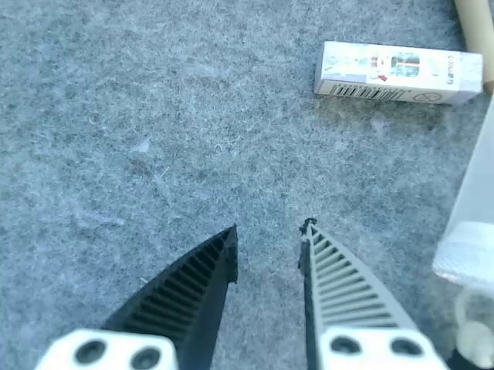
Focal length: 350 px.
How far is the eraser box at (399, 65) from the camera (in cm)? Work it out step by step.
Actual size ≈ 2.4 cm
Endpoints: (397, 100), (401, 46)
Size in pixels = √((401 − 397)² + (100 − 46)²) = 54 px
Depth = focal length × actual size / size in pixels = 350 × 2.4 / 54 = 15.6 cm
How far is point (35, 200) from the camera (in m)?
0.162
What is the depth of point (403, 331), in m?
0.075
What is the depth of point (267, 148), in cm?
16.7
